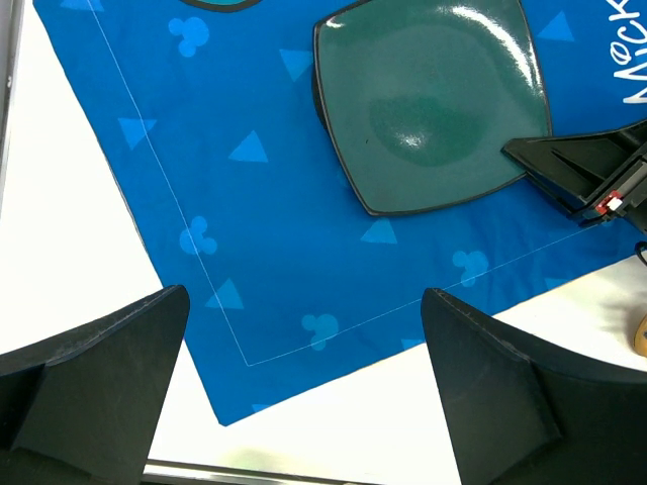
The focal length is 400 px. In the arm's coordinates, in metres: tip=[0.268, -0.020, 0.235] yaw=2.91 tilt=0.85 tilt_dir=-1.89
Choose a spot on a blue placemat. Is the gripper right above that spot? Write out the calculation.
Blue placemat: pixel (306, 285)
Spot straight below the gripper: (290, 258)
Error right in the image ≈ 0.015 m
Error up in the image ≈ -0.025 m
Image right, in the arm's axes = (cos(yaw), sin(yaw)) = (cos(2.91), sin(2.91)) = (-0.973, 0.230)
Image up, in the arm's axes = (-sin(yaw), cos(yaw)) = (-0.230, -0.973)
Move = error right × image right + error up × image up = 0.015 × (-0.973, 0.230) + (-0.025) × (-0.230, -0.973) = (-0.009, 0.028) m
New position = tip + move = (0.268, -0.020) + (-0.009, 0.028) = (0.259, 0.008) m
Length of the move = √((-0.009)² + 0.028²) = 0.029 m
Lined up (within 0.02 m)? 0.029 ≥ 0.02, so no
